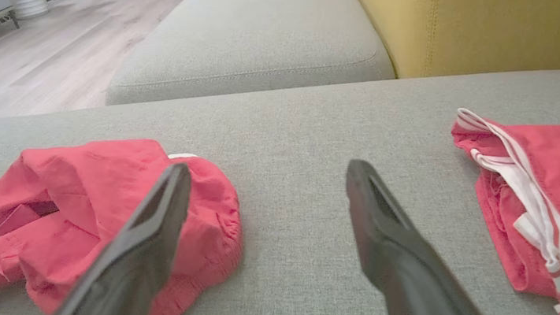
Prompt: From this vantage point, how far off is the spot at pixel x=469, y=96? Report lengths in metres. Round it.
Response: 0.44 m

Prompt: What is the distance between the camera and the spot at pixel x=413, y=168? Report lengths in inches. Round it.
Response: 13 in

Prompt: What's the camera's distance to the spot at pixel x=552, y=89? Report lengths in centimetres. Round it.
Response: 45 cm

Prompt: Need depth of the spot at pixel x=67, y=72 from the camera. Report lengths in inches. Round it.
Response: 72 in

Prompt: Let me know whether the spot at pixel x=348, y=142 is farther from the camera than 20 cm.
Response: Yes

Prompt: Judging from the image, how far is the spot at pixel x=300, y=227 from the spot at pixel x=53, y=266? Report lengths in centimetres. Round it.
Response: 17 cm

